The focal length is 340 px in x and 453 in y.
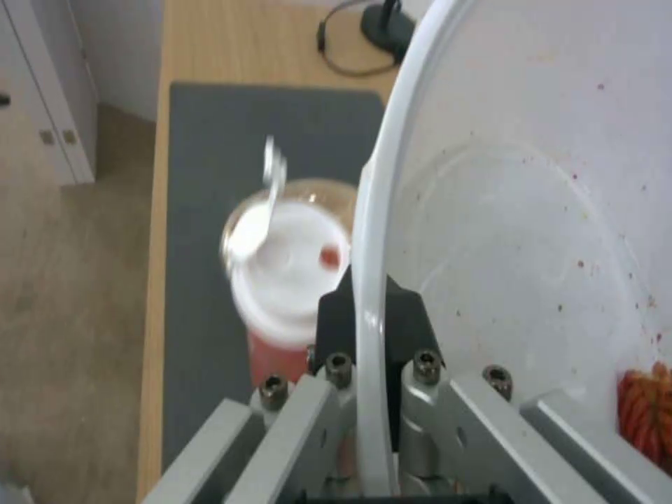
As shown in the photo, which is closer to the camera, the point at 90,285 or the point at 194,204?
the point at 194,204

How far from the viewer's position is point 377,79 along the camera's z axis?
0.728 meters

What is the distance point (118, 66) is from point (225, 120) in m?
1.172

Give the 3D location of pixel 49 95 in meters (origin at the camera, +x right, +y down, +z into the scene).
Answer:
(-0.929, -0.385, 1.088)

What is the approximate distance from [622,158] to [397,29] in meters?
0.713

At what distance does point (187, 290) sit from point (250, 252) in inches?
9.53

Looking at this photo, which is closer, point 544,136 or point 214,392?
point 544,136

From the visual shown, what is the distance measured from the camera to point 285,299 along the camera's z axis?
22.5 cm

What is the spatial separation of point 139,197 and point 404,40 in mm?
1104

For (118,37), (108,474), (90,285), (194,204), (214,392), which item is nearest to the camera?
(214,392)

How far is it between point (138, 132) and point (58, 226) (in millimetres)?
436

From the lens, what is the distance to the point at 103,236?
1231mm

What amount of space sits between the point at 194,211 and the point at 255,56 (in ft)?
1.036

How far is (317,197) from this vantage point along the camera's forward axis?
1.503ft

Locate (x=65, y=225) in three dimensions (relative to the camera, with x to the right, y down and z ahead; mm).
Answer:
(-983, -79, 1220)

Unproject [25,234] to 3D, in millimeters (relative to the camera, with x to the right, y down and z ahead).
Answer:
(-1085, -51, 1175)

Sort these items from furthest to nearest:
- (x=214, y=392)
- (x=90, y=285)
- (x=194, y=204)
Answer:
(x=90, y=285), (x=194, y=204), (x=214, y=392)

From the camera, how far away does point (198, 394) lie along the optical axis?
1.208 feet

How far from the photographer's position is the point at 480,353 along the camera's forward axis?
0.561 feet

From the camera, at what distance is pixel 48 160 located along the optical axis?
4.015ft

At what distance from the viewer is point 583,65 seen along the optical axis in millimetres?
167

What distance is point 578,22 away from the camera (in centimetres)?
15.7

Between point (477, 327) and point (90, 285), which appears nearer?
point (477, 327)
